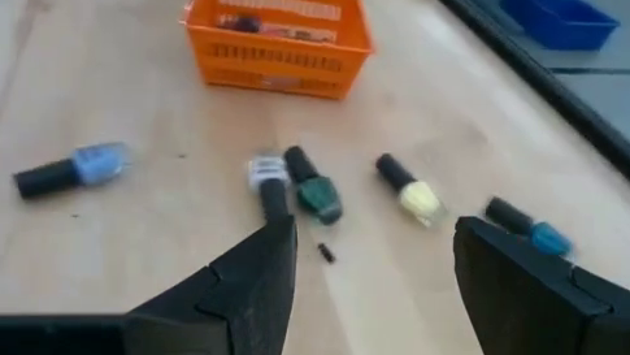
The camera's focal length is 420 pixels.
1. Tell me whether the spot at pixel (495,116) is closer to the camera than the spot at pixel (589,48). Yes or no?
yes
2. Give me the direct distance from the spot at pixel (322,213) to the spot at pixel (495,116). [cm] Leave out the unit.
23.3
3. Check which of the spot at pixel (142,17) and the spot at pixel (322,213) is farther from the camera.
spot at pixel (142,17)
